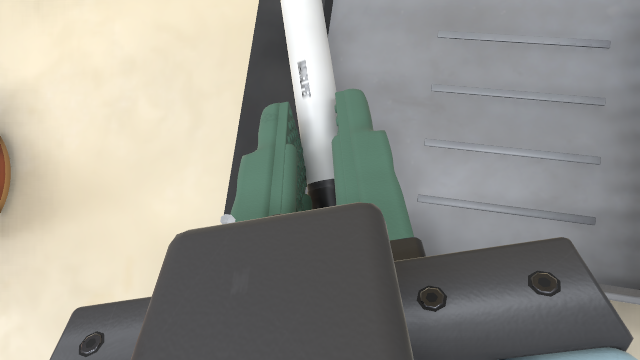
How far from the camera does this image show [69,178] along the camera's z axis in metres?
0.253

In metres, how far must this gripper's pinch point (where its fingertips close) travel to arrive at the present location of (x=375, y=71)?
0.084

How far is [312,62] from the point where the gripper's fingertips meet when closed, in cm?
2.5

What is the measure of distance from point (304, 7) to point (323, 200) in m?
0.077

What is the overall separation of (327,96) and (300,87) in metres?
0.011

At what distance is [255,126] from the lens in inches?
9.24

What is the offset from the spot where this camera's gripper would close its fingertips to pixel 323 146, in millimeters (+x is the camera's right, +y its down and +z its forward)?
(2, 8, -5)

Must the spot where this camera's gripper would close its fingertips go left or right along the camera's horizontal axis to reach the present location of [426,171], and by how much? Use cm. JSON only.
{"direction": "right", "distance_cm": 5.6}

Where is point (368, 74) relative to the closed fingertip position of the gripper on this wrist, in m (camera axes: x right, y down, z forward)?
(0.027, -0.038, 0.068)

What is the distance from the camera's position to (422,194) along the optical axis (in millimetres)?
214

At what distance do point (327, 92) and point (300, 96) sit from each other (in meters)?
0.011

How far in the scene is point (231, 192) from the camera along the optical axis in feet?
0.769

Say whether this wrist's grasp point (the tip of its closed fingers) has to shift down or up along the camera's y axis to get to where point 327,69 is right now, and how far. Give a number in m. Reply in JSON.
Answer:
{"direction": "up", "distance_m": 0.023}

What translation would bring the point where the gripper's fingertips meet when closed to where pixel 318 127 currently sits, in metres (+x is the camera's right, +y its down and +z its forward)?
(0.000, 0.000, -0.003)

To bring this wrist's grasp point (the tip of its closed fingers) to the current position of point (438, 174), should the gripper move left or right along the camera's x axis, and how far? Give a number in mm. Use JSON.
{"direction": "right", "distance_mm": 62}

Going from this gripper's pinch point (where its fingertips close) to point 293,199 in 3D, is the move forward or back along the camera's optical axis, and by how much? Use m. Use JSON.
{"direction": "back", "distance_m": 0.046}

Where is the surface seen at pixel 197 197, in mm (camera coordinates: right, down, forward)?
(-71, 10, 238)

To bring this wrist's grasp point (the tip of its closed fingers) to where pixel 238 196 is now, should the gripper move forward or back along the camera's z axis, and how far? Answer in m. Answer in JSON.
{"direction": "back", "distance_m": 0.044}

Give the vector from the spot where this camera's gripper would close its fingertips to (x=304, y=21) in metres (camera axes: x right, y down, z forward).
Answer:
(-0.006, -0.042, 0.003)

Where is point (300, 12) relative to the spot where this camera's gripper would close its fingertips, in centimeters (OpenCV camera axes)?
(-0.7, -4.6, 0.3)
